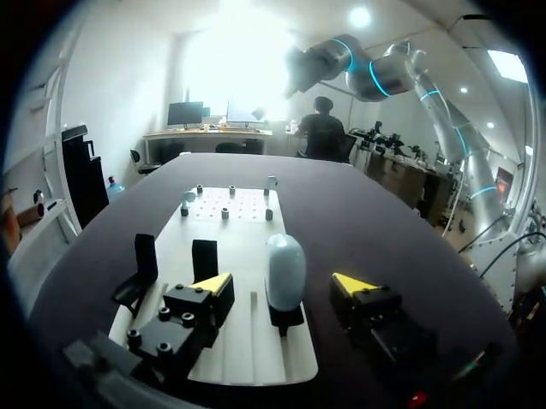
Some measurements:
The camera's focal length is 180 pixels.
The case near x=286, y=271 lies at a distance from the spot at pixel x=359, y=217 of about 23.9 centimetres.
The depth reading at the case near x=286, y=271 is 9.4 centimetres.
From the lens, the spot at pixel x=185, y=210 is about 22.9 centimetres away.
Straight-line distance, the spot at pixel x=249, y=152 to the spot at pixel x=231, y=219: 193.3 centimetres.
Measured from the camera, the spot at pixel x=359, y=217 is 28.6 centimetres away.
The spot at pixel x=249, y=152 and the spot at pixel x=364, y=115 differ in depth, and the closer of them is the spot at pixel x=249, y=152.
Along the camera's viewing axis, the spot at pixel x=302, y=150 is 221.0 centimetres out.
